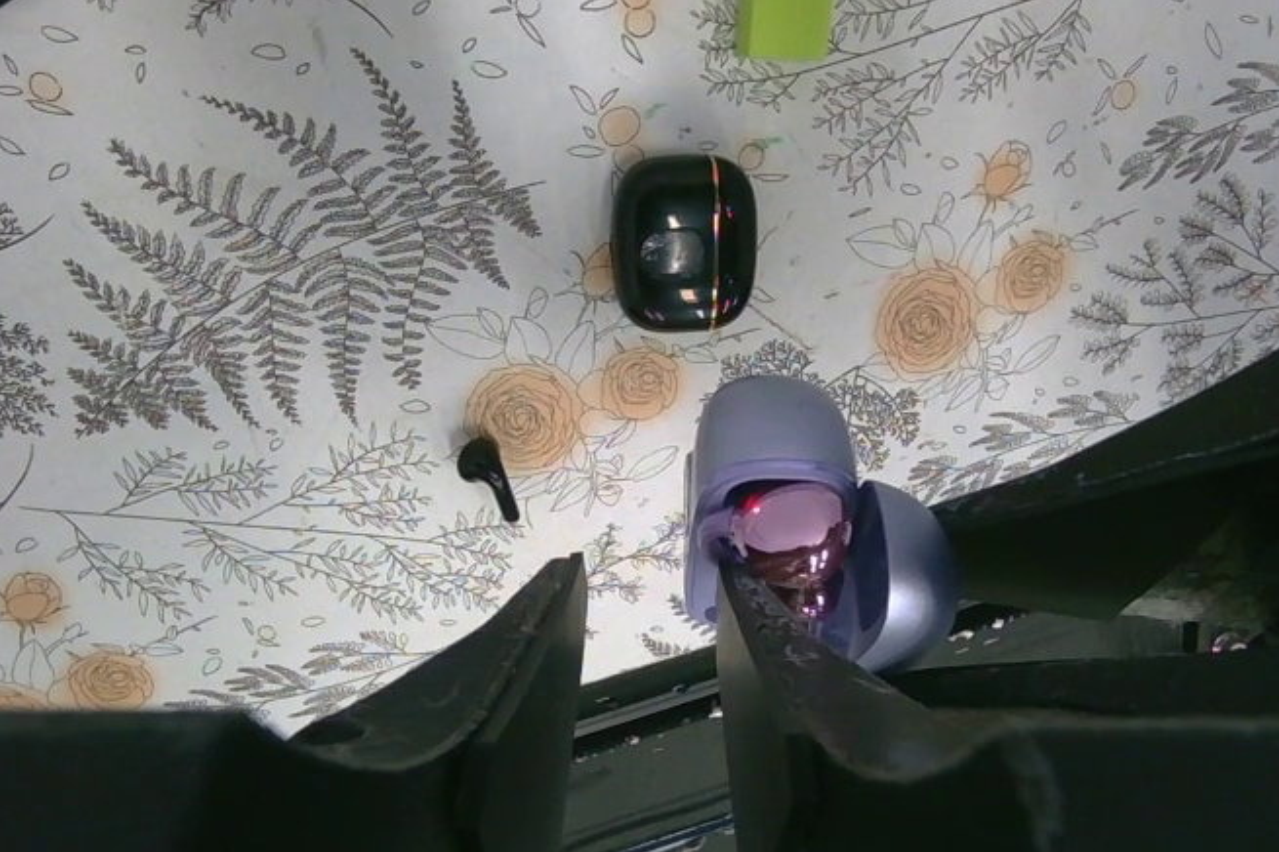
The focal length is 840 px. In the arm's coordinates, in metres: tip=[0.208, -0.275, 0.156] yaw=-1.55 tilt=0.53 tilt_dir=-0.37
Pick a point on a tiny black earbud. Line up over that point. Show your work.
Tiny black earbud: pixel (489, 475)
Where the gripper would land: (559, 365)
Offset right in the image ~ -0.026 m
Offset up in the image ~ -0.031 m
Image right, in the arm's axes = (cos(yaw), sin(yaw)) = (cos(-1.55), sin(-1.55)) = (0.021, -1.000)
Image up, in the arm's axes = (-sin(yaw), cos(yaw)) = (1.000, 0.021)
Move = offset right * image right + offset up * image up = -0.026 * (0.021, -1.000) + (-0.031) * (1.000, 0.021) = (-0.032, 0.025) m
New position = tip + move = (0.208, -0.275) + (-0.032, 0.025) = (0.176, -0.250) m
Length of the move = sqrt((-0.032)**2 + 0.025**2) = 0.041 m
Lined up already (within 0.02 m)? 0.041 >= 0.02, so no
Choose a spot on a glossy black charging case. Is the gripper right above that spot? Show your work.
Glossy black charging case: pixel (682, 239)
Where the gripper would land: (559, 365)
Offset right in the image ~ 0.036 m
Offset up in the image ~ 0.043 m
Image right, in the arm's axes = (cos(yaw), sin(yaw)) = (cos(-1.55), sin(-1.55)) = (0.021, -1.000)
Image up, in the arm's axes = (-sin(yaw), cos(yaw)) = (1.000, 0.021)
Move = offset right * image right + offset up * image up = 0.036 * (0.021, -1.000) + 0.043 * (1.000, 0.021) = (0.044, -0.035) m
New position = tip + move = (0.208, -0.275) + (0.044, -0.035) = (0.252, -0.310) m
Length of the move = sqrt(0.044**2 + (-0.035)**2) = 0.056 m
Lined up (within 0.02 m)? 0.056 >= 0.02, so no
